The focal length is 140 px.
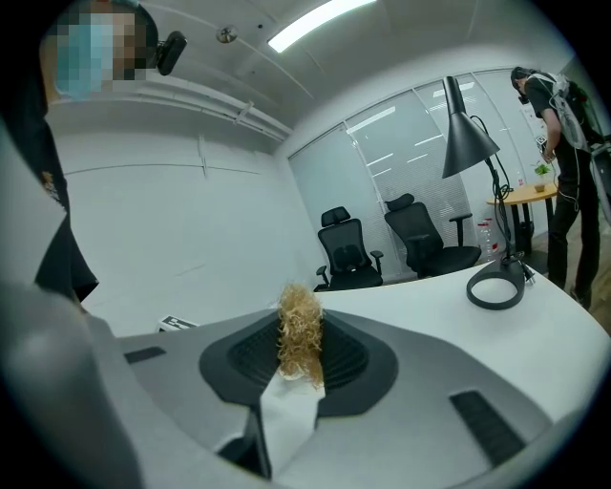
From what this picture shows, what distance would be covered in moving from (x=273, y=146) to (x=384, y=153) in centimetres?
189.9

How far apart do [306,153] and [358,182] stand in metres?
0.97

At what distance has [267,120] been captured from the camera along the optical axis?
1687 millimetres

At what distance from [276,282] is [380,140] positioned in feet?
7.44

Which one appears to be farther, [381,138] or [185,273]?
[381,138]

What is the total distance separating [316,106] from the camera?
1.81 meters

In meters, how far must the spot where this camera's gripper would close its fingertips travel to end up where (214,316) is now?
1.45

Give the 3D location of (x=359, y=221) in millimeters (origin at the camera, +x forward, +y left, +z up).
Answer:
(1573, -628, 224)

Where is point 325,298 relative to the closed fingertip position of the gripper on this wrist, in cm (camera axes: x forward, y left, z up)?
(41.2, -8.5, -16.5)

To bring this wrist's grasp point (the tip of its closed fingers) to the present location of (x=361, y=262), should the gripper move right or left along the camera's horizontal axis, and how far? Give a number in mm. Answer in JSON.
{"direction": "right", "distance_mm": 650}

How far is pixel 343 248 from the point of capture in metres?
1.60

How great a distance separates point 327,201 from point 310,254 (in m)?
0.90

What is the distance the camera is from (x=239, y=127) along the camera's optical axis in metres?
1.95

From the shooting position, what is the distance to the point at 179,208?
1.12m

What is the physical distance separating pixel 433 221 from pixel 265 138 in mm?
3048

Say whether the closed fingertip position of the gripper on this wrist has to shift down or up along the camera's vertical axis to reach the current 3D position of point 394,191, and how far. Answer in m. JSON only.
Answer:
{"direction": "up", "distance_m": 0.674}

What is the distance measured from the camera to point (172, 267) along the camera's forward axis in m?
0.96

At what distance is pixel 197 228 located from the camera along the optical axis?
1216mm

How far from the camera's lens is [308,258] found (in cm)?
237.0

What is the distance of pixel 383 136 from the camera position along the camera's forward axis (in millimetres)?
1481

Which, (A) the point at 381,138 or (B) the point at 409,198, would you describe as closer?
(B) the point at 409,198

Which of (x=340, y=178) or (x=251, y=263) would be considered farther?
(x=340, y=178)

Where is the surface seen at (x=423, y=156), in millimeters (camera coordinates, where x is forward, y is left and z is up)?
(1288, -1429, 1016)

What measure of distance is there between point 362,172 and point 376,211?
562 millimetres

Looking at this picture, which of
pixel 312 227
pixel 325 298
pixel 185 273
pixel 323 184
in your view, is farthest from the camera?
pixel 312 227

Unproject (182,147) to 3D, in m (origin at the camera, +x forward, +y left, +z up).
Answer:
(1.209, 1.419, 1.091)

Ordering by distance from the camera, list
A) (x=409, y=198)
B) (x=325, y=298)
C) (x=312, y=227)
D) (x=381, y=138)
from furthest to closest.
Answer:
(x=312, y=227) → (x=381, y=138) → (x=409, y=198) → (x=325, y=298)
